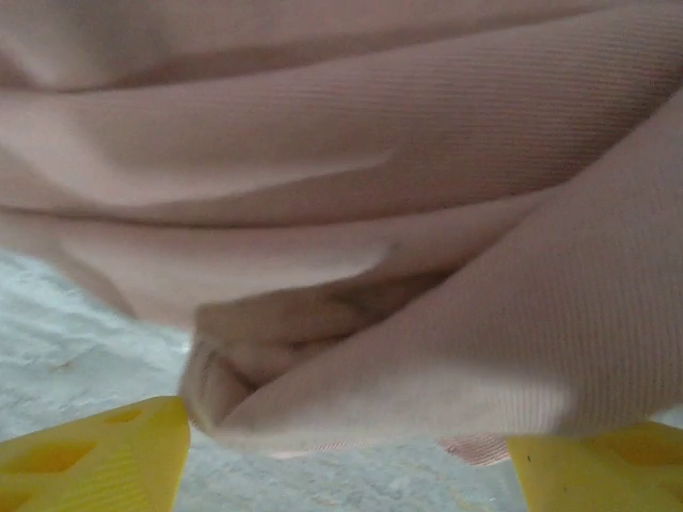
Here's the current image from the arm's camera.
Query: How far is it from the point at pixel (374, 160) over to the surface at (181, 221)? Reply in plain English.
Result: 0.052m
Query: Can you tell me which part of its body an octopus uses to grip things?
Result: An octopus grips things with the suckers on its arms.
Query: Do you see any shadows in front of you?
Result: Yes, there are shadows in the folds of the cloth.
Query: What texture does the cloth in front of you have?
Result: It has fine, thin ribbed lines running across it.
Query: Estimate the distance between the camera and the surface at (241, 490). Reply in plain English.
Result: Roughly 0.150m.
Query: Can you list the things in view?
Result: Folded fabric, gripper fingers and a mottled surface.
